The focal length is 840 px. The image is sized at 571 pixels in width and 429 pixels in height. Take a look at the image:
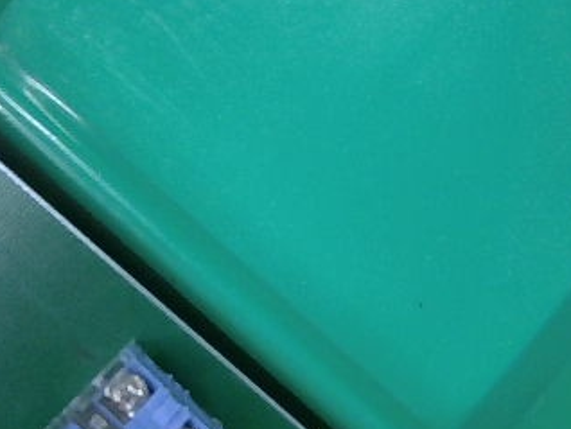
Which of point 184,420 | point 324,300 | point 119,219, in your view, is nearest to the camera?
point 184,420

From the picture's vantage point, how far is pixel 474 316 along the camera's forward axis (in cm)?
27.1

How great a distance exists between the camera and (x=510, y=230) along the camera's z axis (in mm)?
276

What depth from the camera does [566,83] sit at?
285mm

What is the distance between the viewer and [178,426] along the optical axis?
176 millimetres

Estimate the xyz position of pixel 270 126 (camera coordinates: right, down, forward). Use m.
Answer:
(-0.005, -0.028, 0.269)

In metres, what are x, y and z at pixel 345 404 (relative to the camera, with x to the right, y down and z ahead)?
(0.017, 0.054, 0.236)

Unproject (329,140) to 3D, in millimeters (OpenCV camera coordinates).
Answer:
(14, -24, 271)

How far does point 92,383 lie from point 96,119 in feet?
0.334

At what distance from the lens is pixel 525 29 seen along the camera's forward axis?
0.937 feet

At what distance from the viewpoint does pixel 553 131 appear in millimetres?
283

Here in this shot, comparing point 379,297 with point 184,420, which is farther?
point 379,297

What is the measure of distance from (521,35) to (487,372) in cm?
11.3

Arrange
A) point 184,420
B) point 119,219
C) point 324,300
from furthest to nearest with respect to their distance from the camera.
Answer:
point 324,300
point 119,219
point 184,420

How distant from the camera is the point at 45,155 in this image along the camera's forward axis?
0.772ft

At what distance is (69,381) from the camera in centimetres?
19.0

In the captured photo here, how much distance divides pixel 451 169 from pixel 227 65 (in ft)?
0.263

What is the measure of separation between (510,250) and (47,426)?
0.160 meters

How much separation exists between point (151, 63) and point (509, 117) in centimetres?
11.8

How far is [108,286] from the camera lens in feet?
0.635

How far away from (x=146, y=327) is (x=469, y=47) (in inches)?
5.99

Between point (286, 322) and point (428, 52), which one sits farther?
point (428, 52)

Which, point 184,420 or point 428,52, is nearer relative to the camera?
point 184,420
